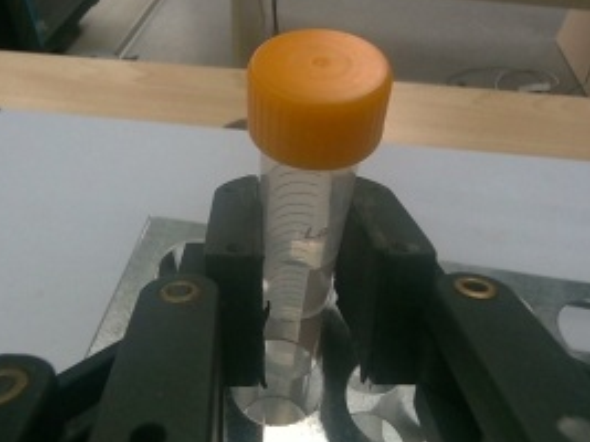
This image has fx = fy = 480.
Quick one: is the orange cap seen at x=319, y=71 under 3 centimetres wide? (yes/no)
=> yes
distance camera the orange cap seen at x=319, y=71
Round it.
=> 6 centimetres
